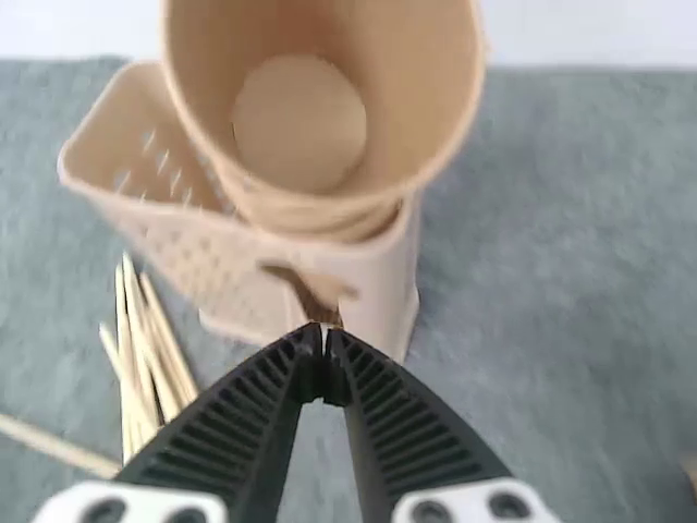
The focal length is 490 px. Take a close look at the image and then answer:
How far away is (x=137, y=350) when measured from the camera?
1.100 ft

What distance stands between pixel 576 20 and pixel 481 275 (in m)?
0.23

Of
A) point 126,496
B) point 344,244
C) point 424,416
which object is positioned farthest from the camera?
point 344,244

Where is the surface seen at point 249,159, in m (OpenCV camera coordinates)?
(-0.042, -0.039, 0.188)

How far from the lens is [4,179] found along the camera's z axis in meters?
0.43

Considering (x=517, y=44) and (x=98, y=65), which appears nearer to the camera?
(x=517, y=44)

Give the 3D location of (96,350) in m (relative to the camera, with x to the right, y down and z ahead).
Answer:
(-0.185, 0.061, 0.345)

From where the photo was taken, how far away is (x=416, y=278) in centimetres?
34.4

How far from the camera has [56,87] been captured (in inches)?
18.66

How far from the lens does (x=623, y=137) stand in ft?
1.24

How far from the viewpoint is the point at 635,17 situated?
1.256 feet

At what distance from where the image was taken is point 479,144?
1.277ft

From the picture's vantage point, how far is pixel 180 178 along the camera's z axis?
279 millimetres

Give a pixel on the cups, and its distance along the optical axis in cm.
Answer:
(315,108), 18.8 cm

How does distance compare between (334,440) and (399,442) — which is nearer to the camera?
(399,442)

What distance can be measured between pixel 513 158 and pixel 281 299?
22.9 cm

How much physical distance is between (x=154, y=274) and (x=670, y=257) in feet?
1.20

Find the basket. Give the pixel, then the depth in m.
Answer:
(273, 263), 0.212 m

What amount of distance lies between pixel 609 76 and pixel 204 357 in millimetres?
386
